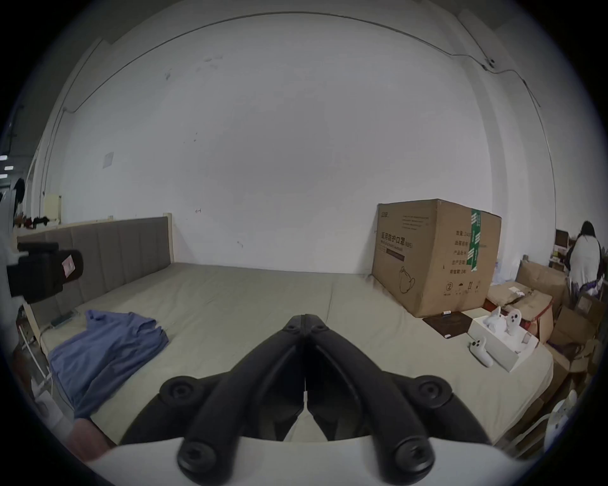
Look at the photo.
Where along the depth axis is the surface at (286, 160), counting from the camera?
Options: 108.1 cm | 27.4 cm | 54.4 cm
108.1 cm
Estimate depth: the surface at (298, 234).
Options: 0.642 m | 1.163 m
1.163 m
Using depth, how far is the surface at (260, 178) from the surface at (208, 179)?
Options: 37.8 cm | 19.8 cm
37.8 cm
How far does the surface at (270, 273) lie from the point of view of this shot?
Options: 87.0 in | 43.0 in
43.0 in
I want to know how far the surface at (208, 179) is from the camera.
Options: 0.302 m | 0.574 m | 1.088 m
1.088 m
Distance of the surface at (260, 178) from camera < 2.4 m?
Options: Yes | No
Yes
